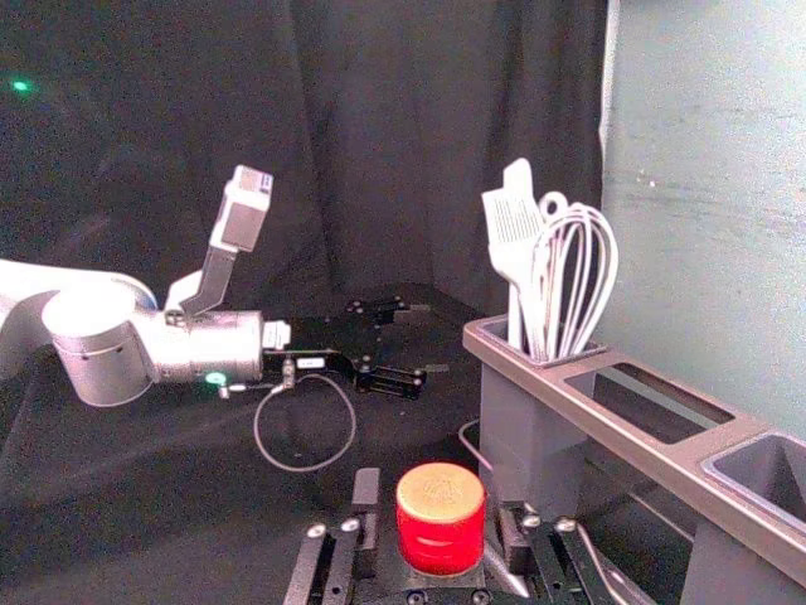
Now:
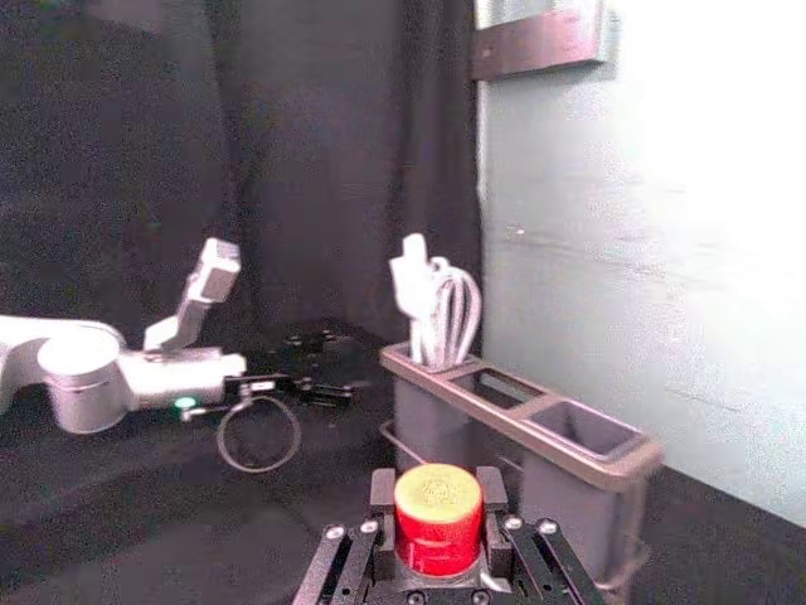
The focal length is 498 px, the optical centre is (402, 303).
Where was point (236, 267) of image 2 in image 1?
[266, 204]
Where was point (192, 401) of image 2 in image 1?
[222, 377]
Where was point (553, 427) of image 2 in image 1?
[751, 483]
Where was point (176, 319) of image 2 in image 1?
[200, 273]
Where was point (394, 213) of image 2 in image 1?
[494, 161]
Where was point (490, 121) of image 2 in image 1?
[620, 44]
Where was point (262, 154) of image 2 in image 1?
[342, 91]
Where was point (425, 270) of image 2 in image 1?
[533, 209]
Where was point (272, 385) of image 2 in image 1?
[322, 362]
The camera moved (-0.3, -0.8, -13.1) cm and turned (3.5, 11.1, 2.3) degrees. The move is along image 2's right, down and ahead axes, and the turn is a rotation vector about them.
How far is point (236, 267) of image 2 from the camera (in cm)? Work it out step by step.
In image 1: (266, 204)
Lens distortion: small
Corrected for the turn = (266, 204) rotated by (-3.5, -11.1, -2.3) degrees = (154, 237)
Parallax in x = 154 − 236 = -82 px
Pixels from centre = 154 − 402 = -248 px
Depth = (focal length × move right − pixels from centre × move ahead) / parallax = (498 × (-0.3) − (-248) × (-13.1)) / (-82) = (-149.4 − 3248.8) / (-82) = -3398.2 / (-82) = 41.4 cm
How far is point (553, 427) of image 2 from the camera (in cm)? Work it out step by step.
In image 1: (751, 483)
Lens distortion: small
Corrected for the turn = (751, 483) rotated by (-3.5, -11.1, -2.3) degrees = (635, 486)
Parallax in x = 635 − 553 = 82 px
Pixels from centre = 635 − 402 = 233 px
Depth = (focal length × move right − pixels from centre × move ahead) / parallax = (498 × (-0.3) − 233 × (-13.1)) / 82 = (-149.4 − (-3052.3)) / 82 = 2902.9 / 82 = 35.4 cm
